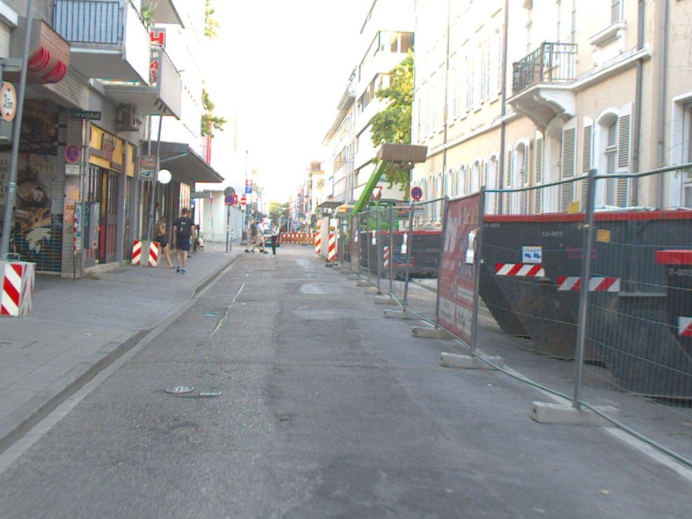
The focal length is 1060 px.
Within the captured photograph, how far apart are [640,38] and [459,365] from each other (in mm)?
11258

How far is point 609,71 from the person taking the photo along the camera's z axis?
74.2ft

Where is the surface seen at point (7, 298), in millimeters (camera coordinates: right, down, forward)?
(-4870, 537, 15043)

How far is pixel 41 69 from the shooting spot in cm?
1779

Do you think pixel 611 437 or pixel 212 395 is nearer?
pixel 611 437

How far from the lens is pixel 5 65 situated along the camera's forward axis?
16.4 metres

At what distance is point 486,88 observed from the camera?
36910 mm

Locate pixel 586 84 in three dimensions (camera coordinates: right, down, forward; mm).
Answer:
(5481, -3828, 24244)

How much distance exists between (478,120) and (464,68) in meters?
4.05

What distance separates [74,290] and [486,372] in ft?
40.6

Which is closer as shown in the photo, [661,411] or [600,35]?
[661,411]

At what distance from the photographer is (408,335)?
16.1 meters

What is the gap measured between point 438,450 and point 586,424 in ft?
6.27

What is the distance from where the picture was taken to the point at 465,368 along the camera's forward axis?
1222 centimetres

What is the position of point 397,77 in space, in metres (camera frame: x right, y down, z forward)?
(3.62, -12.24, 74.35)

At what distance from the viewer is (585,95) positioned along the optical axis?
24.8 metres

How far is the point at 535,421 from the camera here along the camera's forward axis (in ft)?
28.7

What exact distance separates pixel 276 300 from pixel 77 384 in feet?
45.4

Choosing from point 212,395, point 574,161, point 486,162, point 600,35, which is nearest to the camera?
point 212,395

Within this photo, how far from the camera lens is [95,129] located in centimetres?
2591

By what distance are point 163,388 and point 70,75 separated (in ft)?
36.1

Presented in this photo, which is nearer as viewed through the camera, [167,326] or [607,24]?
[167,326]

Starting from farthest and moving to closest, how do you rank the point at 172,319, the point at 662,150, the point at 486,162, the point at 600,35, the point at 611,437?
the point at 486,162
the point at 600,35
the point at 662,150
the point at 172,319
the point at 611,437
